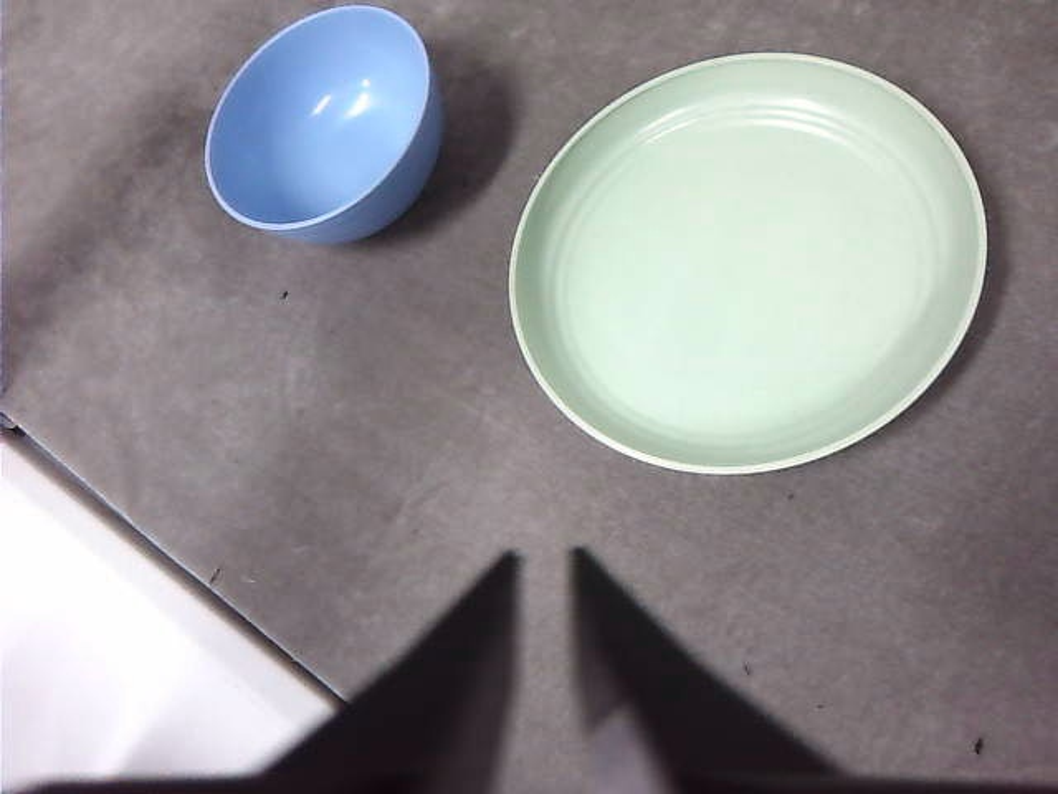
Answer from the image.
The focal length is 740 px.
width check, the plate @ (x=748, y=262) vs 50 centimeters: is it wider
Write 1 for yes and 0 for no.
0
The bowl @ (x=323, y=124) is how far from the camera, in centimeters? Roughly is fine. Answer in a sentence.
In this image, the depth of the bowl @ (x=323, y=124) is roughly 45 centimeters.
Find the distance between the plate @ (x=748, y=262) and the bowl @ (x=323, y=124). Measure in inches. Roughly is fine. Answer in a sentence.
distance from the plate @ (x=748, y=262) to the bowl @ (x=323, y=124) is roughly 10 inches
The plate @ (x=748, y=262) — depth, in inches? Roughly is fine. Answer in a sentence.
Relative to the camera, the plate @ (x=748, y=262) sits at a depth of 14 inches.
